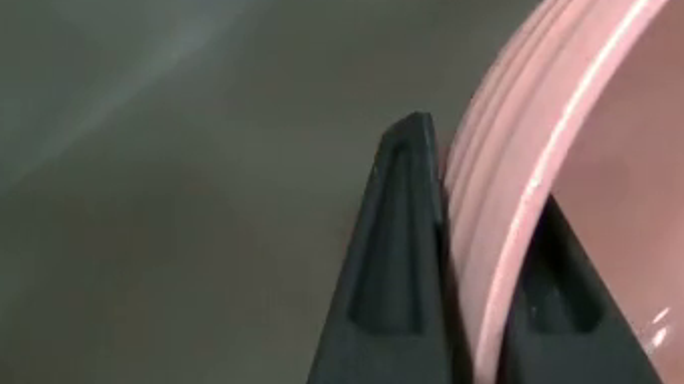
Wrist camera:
distance camera the spot at (638,226)
Tell me briefly.
The spot at (638,226) lies at roughly 0.143 m from the camera.
the spot at (676,264) further from lens than the spot at (409,198)
Yes or no?
Yes
Depth of the spot at (473,314) from the viewer? Tell me briefly.
Relative to the camera, the spot at (473,314) sits at a depth of 0.077 m.
How much is the distance from the spot at (638,226) to the spot at (473,314)? Tell me briefly.
distance from the spot at (638,226) to the spot at (473,314) is roughly 0.084 m
Say the depth of the spot at (632,183). Tell me briefly.
The z-distance from the camera to the spot at (632,183) is 0.139 m.
depth from camera for the spot at (224,288)
Tell me briefly.
Relative to the camera, the spot at (224,288) sits at a depth of 0.382 m.
Let me know the depth of the spot at (540,352). Tell me briefly.
The camera sees the spot at (540,352) at a depth of 0.072 m.
